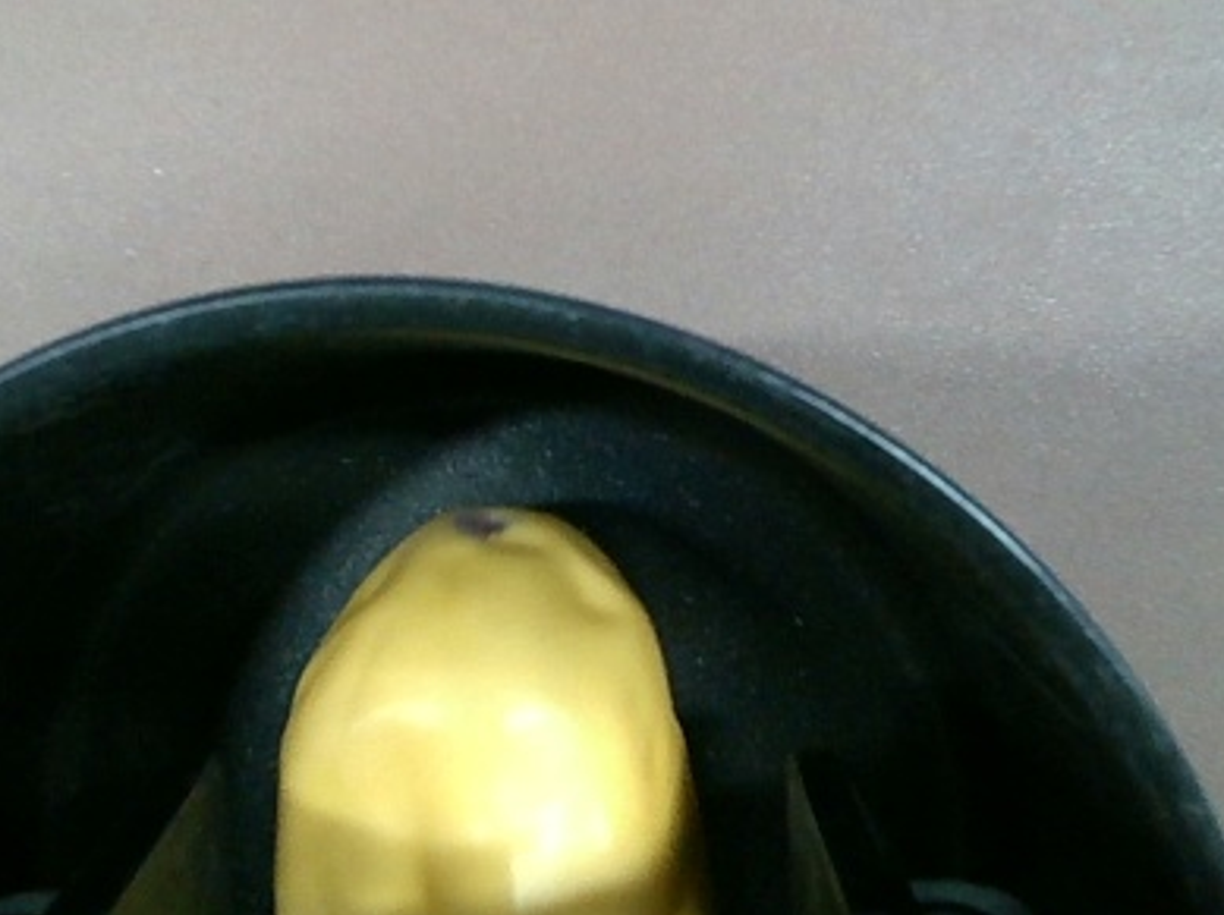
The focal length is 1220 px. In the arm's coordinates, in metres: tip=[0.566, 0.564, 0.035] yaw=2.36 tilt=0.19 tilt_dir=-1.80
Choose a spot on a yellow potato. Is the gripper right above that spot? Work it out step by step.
Yellow potato: pixel (492, 803)
Spot straight below the gripper: (506, 797)
Offset right in the image ~ 0.002 m
Offset up in the image ~ 0.008 m
Image right, in the arm's axes = (cos(yaw), sin(yaw)) = (cos(2.36), sin(2.36)) = (-0.710, 0.704)
Image up, in the arm's axes = (-sin(yaw), cos(yaw)) = (-0.704, -0.710)
Move = offset right * image right + offset up * image up = 0.002 * (-0.710, 0.704) + 0.008 * (-0.704, -0.710) = (-0.007, -0.004) m
Target = tip + move = (0.566, 0.564) + (-0.007, -0.004) = (0.559, 0.560) m
Distance to move = sqrt((-0.007)**2 + (-0.004)**2) = 0.008 m
Lined up (within 0.02 m)? 0.008 < 0.02, so yes
